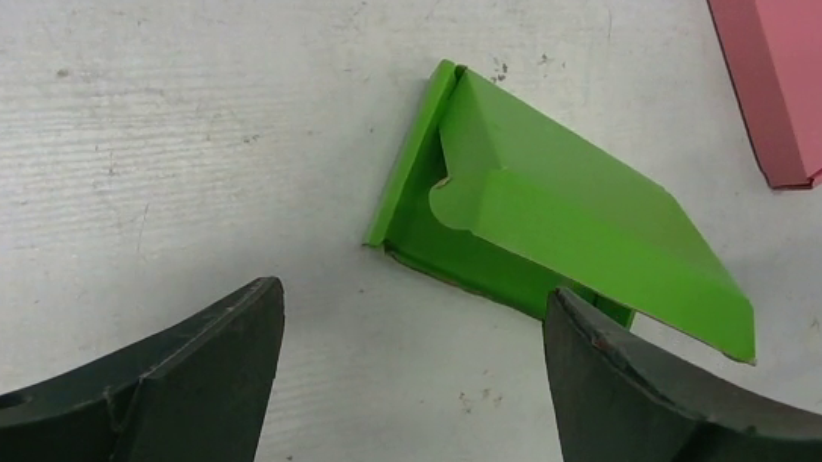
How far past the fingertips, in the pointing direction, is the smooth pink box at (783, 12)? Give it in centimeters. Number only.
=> 21.4
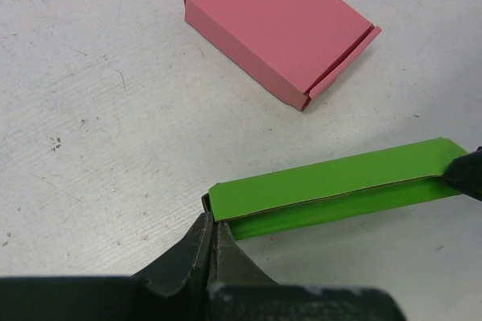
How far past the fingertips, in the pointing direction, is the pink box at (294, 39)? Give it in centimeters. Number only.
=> 15.0
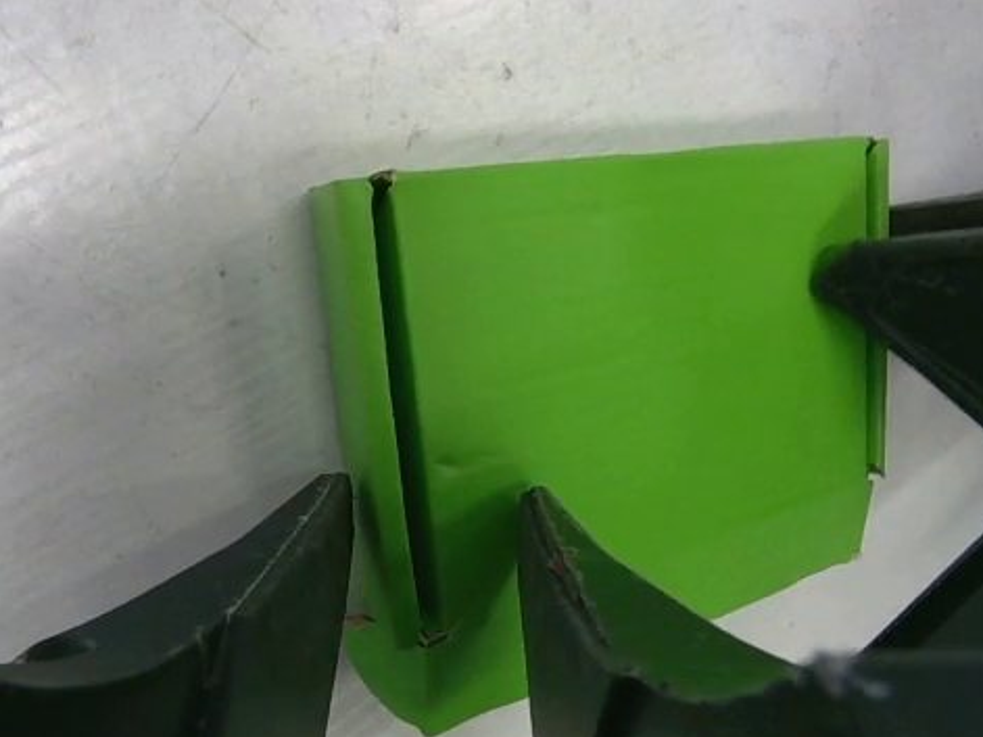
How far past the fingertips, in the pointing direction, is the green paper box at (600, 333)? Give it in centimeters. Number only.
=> 2.7
